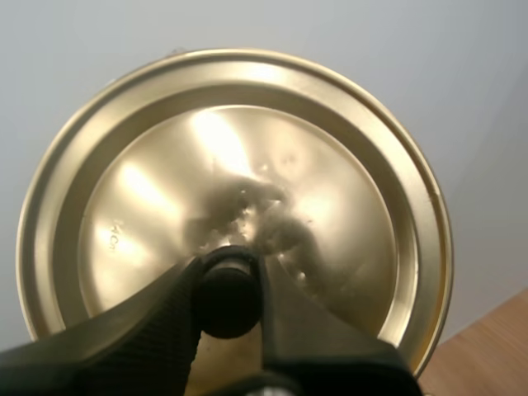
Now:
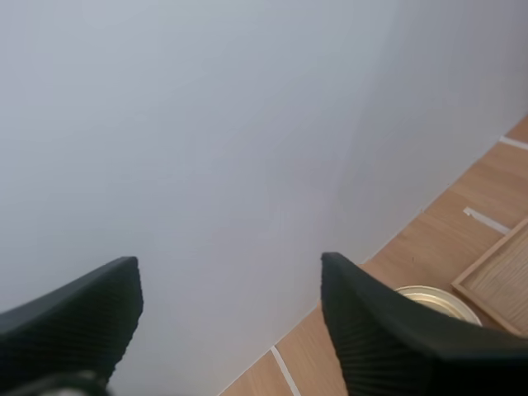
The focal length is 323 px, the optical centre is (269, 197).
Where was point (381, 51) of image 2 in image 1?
[472, 166]
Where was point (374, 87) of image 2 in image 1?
[459, 197]
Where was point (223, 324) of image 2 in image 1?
out of view
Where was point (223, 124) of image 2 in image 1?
hidden
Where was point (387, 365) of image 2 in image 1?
on the gripper
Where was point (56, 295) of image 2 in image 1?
on the gripper
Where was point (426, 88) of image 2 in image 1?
[512, 202]
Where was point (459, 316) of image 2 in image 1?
out of view
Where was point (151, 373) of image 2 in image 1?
out of view
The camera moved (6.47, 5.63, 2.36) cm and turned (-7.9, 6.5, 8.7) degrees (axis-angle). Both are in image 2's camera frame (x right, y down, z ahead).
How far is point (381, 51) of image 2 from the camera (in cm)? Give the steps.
Same point in image 1: (472, 166)
Lens distortion: small
Corrected for the turn = (472, 166) rotated by (7.9, -6.5, -8.7) degrees = (419, 97)
Parallax in y = 97 - 51 = 46 px
Pixels from centre = 97 - 197 = -100 px
Depth = (focal length · move down - pixels from centre · move ahead) / parallax = (323 · 5.63 - (-100) · 2.36) / 46 = (1818.49 - (-236)) / 46 = 2054.49 / 46 = 44.7 cm
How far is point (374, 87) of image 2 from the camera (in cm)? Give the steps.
Same point in image 1: (459, 197)
Lens distortion: small
Corrected for the turn = (459, 197) rotated by (7.9, -6.5, -8.7) degrees = (410, 129)
Parallax in y = 129 - 87 = 42 px
Pixels from centre = 129 - 197 = -68 px
Depth = (focal length · move down - pixels from centre · move ahead) / parallax = (323 · 5.63 - (-68) · 2.36) / 42 = (1818.49 - (-160.48)) / 42 = 1978.97 / 42 = 47.1 cm
